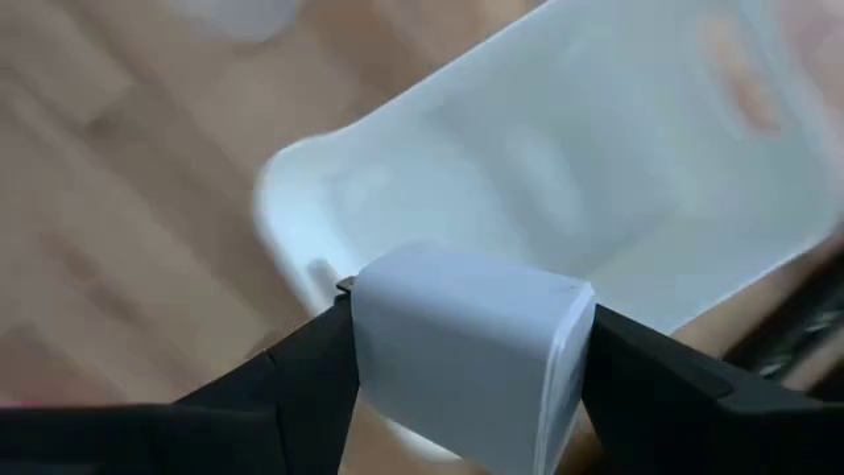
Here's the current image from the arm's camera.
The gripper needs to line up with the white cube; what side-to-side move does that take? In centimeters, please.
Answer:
left 0.4 cm
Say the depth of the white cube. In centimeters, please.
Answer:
8.2 cm
